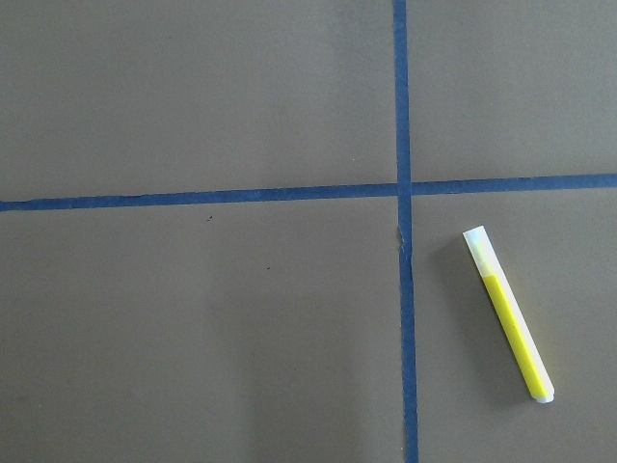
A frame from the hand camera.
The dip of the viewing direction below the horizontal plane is 81 degrees.
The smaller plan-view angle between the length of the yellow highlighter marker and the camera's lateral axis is 69 degrees.
